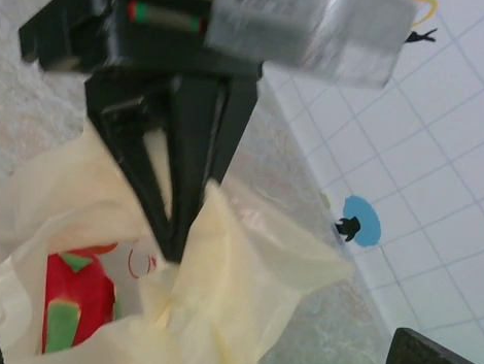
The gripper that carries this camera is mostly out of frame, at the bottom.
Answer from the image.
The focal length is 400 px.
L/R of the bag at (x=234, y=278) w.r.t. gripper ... Right.
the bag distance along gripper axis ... 5.3 centimeters.
